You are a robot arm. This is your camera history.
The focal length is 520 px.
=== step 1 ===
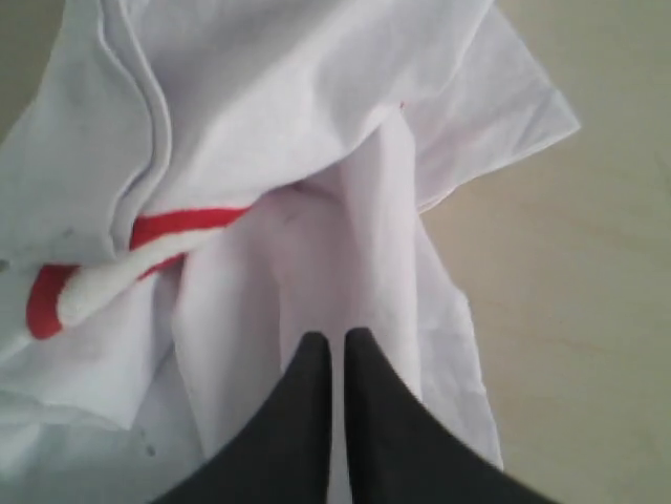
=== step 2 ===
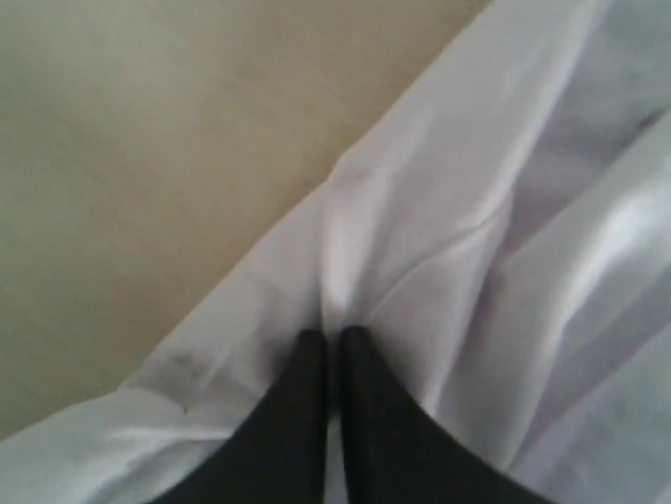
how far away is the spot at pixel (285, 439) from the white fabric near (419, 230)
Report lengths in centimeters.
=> ~5.2 centimeters.
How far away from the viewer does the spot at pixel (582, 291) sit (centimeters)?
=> ~10.9 centimeters.
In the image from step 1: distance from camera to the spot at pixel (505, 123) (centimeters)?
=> ~23.7 centimeters.
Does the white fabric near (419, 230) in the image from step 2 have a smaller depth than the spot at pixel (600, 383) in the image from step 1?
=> Yes.
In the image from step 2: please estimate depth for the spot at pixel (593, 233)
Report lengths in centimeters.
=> ~10.7 centimeters.
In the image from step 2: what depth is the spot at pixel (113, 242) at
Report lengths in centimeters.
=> ~11.1 centimeters.
